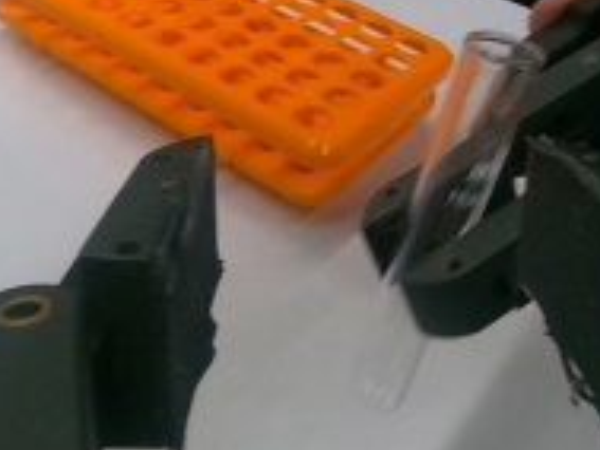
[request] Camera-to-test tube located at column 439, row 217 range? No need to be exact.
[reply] The photo places the test tube located at column 439, row 217 at a depth of 140 mm.
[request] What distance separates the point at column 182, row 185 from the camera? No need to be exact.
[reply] The distance from the camera to the point at column 182, row 185 comes out to 92 mm.
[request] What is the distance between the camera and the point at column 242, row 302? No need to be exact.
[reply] From where the picture was taken, the point at column 242, row 302 is about 286 mm away.
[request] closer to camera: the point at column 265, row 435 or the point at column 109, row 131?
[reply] Between the point at column 265, row 435 and the point at column 109, row 131, the one that comes first in depth is the point at column 265, row 435.
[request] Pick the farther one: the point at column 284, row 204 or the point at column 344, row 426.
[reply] Of the point at column 284, row 204 and the point at column 344, row 426, the one sitting further away is the point at column 284, row 204.
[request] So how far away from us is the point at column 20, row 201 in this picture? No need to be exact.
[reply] Relative to the camera, the point at column 20, row 201 sits at a depth of 309 mm.
